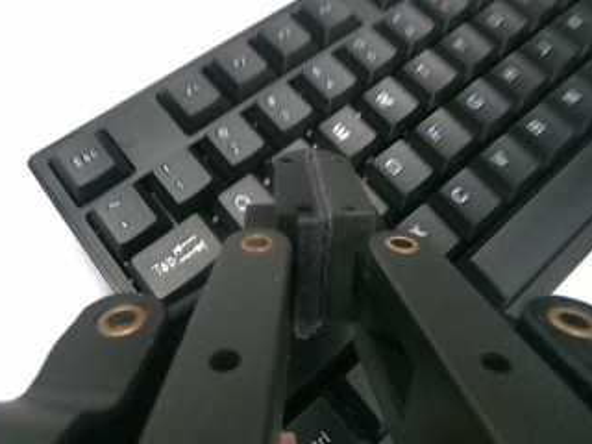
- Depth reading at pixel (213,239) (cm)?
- approximately 10.7 centimetres
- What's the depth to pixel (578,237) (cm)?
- approximately 12.2 centimetres
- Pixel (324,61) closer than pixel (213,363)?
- nope
